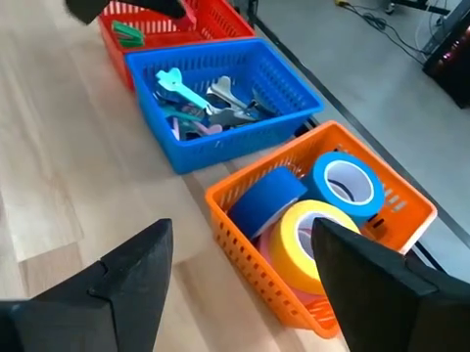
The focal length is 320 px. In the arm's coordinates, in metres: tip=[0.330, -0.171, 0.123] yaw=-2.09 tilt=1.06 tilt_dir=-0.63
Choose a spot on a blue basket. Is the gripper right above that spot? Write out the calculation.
Blue basket: at (275, 93)
Where the gripper would land: (195, 332)
Error right in the image: about 0.068 m
Error up in the image: about 0.227 m
Image right, in the arm's axes = (cos(yaw), sin(yaw)) = (cos(-2.09), sin(-2.09)) = (-0.496, -0.868)
Image up, in the arm's axes = (-sin(yaw), cos(yaw)) = (0.868, -0.496)
Move = error right * image right + error up * image up = 0.068 * (-0.496, -0.868) + 0.227 * (0.868, -0.496) = (0.163, -0.172) m
Target = tip + move = (0.330, -0.171) + (0.163, -0.172) = (0.493, -0.343) m
Distance to move = sqrt(0.163^2 + (-0.172)^2) = 0.237 m
Lined up (within 0.02 m)? 0.237 >= 0.02, so no
